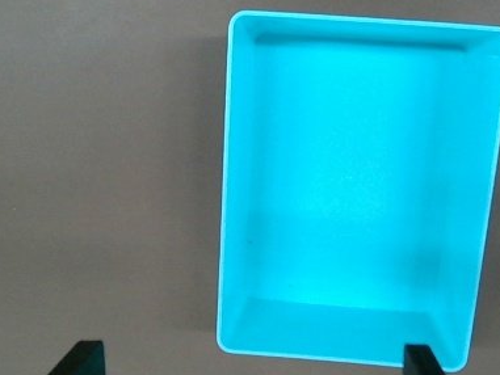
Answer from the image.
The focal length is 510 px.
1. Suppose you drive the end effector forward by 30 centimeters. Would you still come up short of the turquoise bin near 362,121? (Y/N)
Y
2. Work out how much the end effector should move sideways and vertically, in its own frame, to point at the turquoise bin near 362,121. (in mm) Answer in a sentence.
The in-plane displacement from the gripper axis to the turquoise bin near 362,121 amounts to 90 millimeters right and 67 millimeters up.
